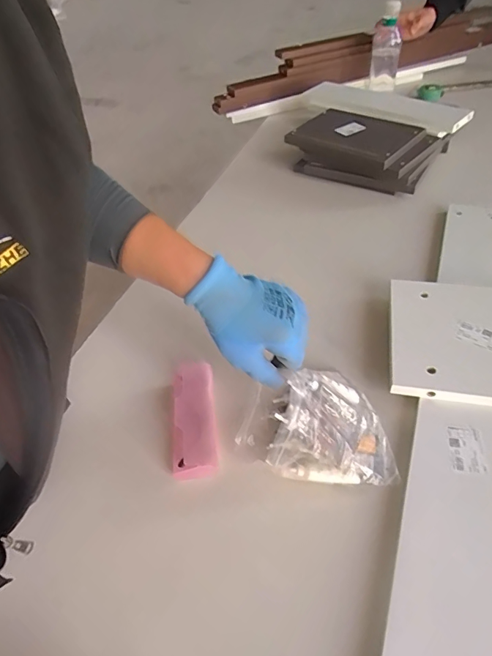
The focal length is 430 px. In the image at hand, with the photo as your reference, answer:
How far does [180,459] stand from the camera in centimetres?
50.8

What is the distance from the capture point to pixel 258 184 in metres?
1.160

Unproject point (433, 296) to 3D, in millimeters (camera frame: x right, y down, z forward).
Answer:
(286, -48, 653)

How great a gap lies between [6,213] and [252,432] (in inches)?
15.07

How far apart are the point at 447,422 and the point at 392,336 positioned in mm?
138

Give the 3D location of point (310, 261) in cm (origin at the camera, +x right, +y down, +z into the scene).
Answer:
(16.8, -17.4, 110.8)

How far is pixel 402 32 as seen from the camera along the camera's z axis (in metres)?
1.245

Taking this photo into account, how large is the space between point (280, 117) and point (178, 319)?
85.9cm

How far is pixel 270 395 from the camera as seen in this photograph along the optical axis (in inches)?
20.94

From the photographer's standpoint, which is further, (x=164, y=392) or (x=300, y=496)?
(x=164, y=392)

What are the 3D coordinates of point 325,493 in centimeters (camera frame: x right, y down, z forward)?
(9.1, 18.9, 48.8)

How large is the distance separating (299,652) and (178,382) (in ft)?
1.114

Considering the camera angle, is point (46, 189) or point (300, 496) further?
point (300, 496)

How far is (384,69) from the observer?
1271 mm

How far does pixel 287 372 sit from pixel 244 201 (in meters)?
0.845

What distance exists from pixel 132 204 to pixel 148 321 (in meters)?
0.302

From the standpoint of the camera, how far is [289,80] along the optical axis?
50.90 inches

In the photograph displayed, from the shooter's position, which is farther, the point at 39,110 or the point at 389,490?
the point at 389,490

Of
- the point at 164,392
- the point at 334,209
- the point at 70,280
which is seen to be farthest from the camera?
the point at 334,209

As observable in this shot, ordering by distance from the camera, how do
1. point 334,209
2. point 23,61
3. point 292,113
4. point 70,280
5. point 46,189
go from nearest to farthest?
point 23,61 < point 46,189 < point 70,280 < point 334,209 < point 292,113

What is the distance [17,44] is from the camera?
7.93 inches

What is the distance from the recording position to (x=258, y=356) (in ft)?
1.408

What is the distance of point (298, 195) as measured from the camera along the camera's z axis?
3.583 feet
